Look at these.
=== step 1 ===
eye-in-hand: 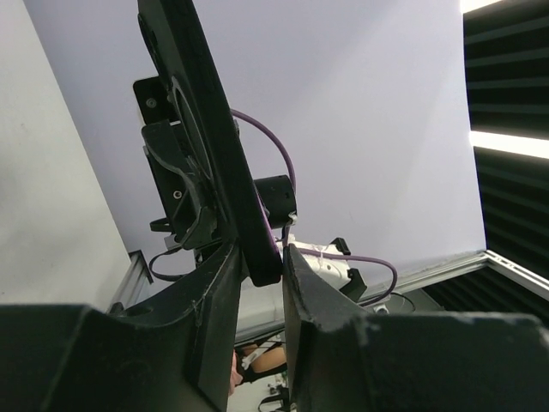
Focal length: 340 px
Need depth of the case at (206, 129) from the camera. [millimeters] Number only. 134
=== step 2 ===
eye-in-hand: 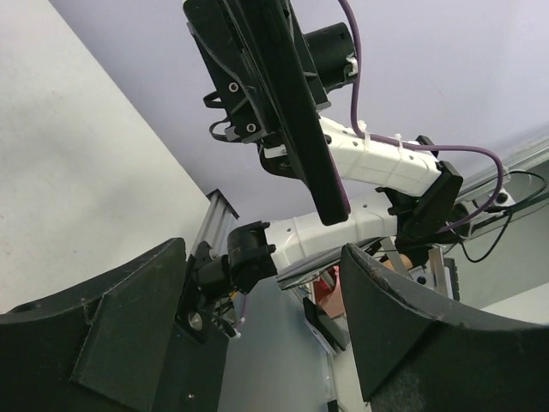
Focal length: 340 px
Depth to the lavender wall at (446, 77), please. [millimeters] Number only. 703
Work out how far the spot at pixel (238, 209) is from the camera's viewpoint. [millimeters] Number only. 844
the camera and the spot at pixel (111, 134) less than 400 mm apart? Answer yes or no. no
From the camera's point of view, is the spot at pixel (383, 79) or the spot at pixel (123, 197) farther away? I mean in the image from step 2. spot at pixel (383, 79)
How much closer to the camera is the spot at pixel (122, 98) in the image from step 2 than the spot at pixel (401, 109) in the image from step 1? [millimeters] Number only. 197
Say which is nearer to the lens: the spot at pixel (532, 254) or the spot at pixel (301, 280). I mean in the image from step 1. spot at pixel (301, 280)
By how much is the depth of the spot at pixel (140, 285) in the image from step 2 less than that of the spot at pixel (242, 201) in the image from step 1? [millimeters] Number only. 35
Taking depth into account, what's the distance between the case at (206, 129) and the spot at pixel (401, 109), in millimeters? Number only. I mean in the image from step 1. 823
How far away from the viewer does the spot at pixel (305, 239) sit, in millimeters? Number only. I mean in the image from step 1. 892
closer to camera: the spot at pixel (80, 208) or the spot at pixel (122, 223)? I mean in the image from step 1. spot at pixel (80, 208)
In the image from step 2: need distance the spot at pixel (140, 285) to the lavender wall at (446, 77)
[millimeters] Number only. 785
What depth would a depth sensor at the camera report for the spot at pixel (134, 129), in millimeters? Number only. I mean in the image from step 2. 634
